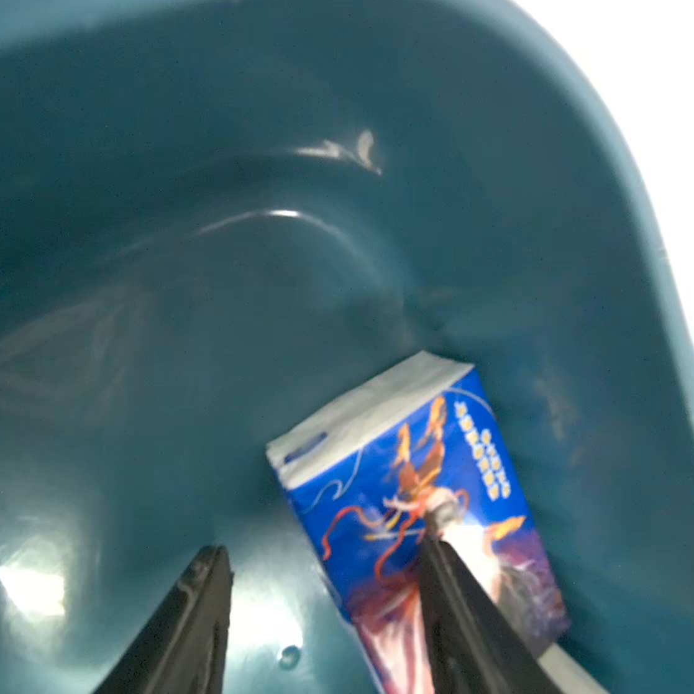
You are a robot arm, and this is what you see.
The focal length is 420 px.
The camera sees the dark blue packet at 374,464 at a depth of 9.0 cm.
The left/right displacement of the dark blue packet at 374,464 relative to the tool tip is 1.3 cm right.
In the gripper's frame, the dark blue packet at 374,464 sits relative to its pointing line, up or down, at 2.2 cm up.
